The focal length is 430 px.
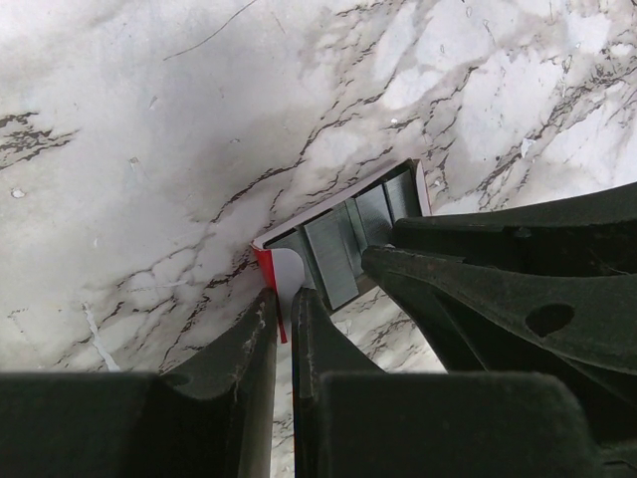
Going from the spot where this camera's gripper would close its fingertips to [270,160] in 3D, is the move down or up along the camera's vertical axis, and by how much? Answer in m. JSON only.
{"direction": "up", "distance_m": 0.046}

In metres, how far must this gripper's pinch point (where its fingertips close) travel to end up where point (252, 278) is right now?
0.015

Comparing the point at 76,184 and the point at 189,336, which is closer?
the point at 76,184

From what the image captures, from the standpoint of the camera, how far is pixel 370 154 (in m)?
0.161

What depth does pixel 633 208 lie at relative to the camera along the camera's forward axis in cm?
9.1

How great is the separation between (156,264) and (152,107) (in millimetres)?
47

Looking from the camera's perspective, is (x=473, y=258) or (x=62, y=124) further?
(x=473, y=258)

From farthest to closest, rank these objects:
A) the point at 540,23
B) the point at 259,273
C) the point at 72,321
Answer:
the point at 540,23 > the point at 259,273 > the point at 72,321

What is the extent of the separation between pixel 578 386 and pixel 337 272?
0.266ft

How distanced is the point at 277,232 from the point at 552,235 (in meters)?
0.082

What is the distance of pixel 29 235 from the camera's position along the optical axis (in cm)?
11.3

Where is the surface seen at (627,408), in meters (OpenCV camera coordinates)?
(0.054, 0.030, 0.075)

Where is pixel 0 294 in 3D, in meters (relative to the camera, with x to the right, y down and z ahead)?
(-0.086, 0.015, 0.113)

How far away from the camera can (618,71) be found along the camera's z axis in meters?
0.226

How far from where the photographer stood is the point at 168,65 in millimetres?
120

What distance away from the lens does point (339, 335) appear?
0.099m

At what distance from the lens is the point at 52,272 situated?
0.118m

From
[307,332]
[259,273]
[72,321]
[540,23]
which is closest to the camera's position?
[307,332]

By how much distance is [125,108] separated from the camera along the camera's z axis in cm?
11.7

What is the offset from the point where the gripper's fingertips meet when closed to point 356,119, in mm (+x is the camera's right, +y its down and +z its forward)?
(24, -63, 6)

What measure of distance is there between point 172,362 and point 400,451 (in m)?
0.128

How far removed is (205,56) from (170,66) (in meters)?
0.011

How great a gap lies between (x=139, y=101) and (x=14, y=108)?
3.0cm

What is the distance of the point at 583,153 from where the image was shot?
0.749 feet

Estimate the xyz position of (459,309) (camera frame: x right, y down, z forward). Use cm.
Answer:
(3.9, 2.0, 12.1)

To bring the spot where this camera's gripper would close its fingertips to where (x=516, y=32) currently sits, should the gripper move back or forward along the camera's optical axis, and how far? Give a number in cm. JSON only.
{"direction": "forward", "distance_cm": 3.4}
